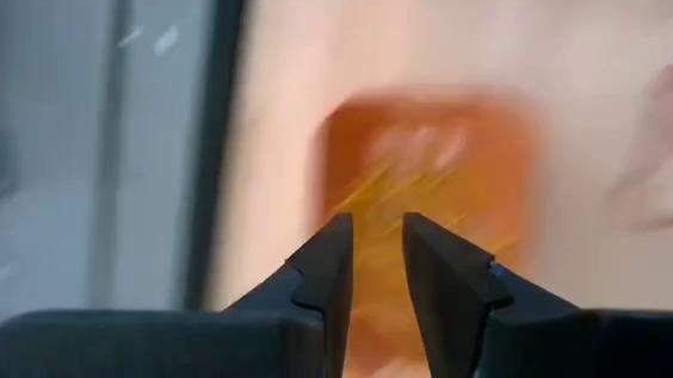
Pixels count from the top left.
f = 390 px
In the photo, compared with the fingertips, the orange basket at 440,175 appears higher.
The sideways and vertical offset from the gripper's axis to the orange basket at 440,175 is 4 centimetres to the right and 3 centimetres down.
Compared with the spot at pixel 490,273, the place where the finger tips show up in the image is higher.
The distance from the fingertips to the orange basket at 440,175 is 13 centimetres.
